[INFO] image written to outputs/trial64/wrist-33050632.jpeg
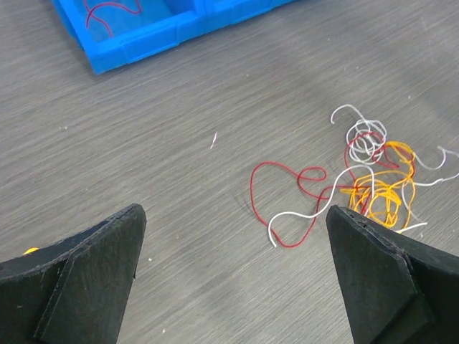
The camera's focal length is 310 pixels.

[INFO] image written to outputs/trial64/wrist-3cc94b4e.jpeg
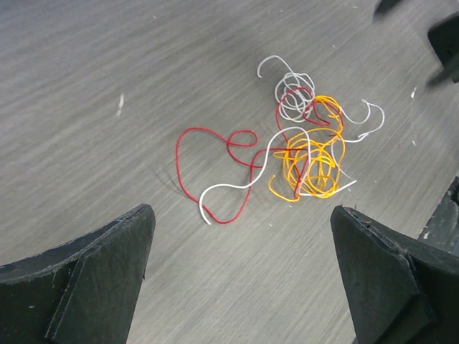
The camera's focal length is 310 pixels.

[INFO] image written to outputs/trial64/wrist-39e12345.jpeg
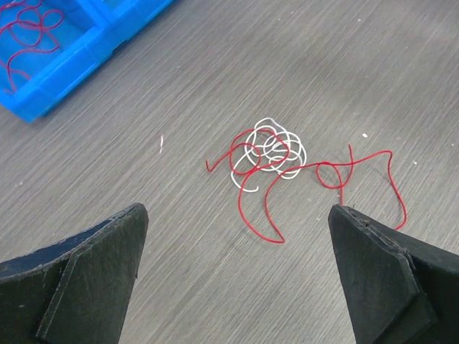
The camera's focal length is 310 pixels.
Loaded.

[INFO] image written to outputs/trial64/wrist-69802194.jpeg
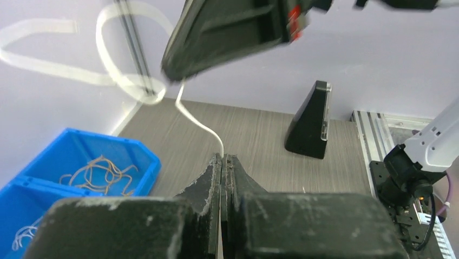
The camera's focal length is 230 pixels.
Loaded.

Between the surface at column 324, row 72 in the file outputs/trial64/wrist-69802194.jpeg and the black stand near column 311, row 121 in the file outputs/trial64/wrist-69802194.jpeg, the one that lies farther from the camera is the surface at column 324, row 72 in the file outputs/trial64/wrist-69802194.jpeg.
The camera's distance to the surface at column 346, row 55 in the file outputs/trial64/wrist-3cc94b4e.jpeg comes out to 44.8cm.
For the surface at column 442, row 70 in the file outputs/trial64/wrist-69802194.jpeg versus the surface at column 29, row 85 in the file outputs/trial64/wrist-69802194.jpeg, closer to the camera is the surface at column 29, row 85 in the file outputs/trial64/wrist-69802194.jpeg.
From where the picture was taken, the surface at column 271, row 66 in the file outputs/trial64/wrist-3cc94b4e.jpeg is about 39.5cm away.
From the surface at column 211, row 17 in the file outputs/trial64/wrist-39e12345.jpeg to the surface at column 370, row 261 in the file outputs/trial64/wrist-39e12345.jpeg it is 42.9cm.
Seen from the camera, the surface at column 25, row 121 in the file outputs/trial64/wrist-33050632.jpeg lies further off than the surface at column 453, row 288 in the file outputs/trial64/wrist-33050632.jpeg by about 31.6cm.
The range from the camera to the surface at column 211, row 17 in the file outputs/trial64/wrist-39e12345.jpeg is 44.1cm.
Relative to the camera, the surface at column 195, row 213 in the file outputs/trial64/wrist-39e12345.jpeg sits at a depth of 34.7cm.
